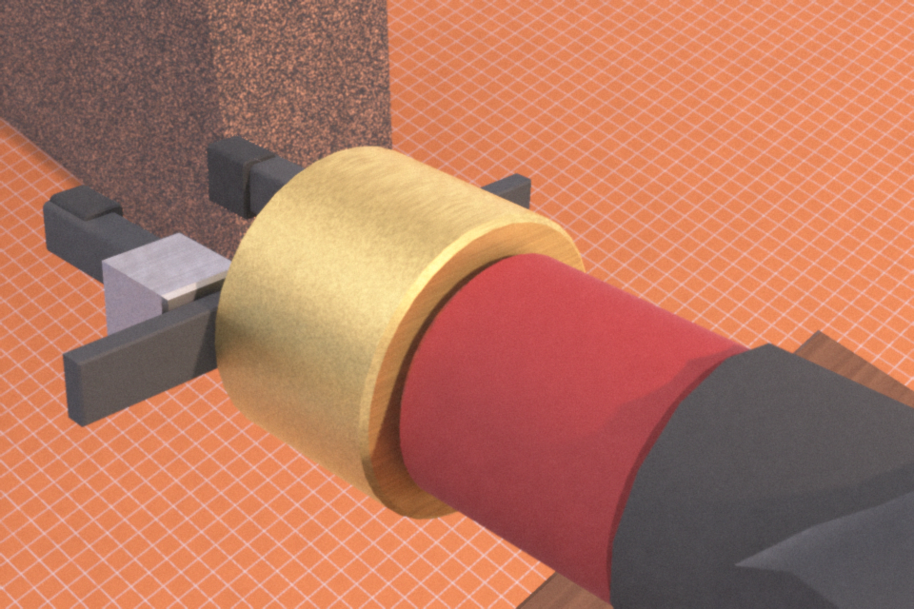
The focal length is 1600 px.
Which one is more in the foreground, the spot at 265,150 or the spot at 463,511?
the spot at 463,511
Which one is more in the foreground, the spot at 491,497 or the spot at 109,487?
the spot at 491,497
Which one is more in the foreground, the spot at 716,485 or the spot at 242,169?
the spot at 716,485
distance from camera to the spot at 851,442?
approximately 0.263m
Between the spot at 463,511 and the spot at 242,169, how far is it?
approximately 0.127m
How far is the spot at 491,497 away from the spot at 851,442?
approximately 0.071m
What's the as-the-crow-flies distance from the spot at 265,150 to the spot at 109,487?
approximately 1.198m
